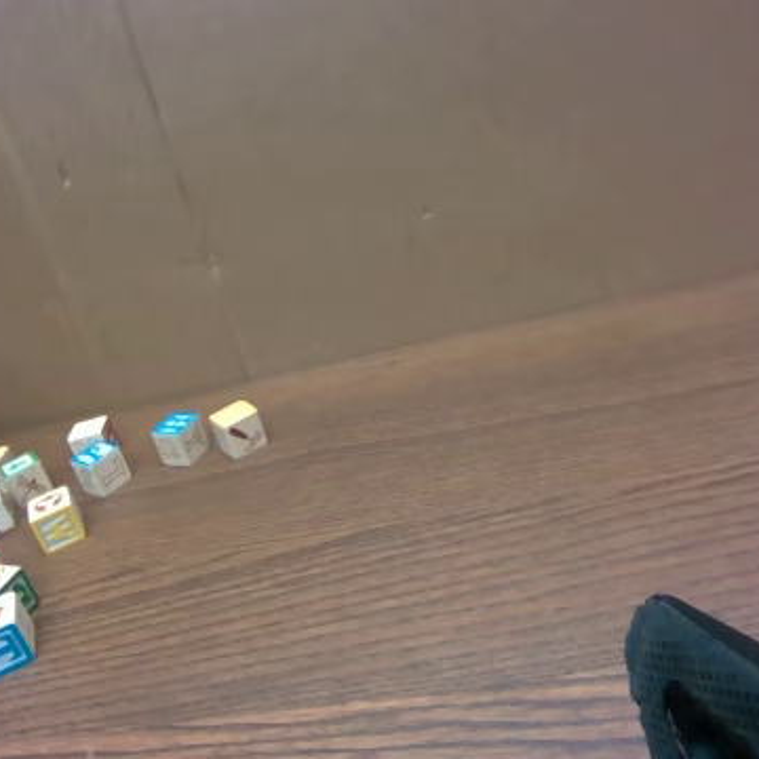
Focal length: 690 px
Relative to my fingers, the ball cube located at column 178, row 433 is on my left.
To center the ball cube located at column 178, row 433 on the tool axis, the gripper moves 9.8 cm to the left and 18.7 cm down.
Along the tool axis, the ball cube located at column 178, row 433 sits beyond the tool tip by 38.9 cm.
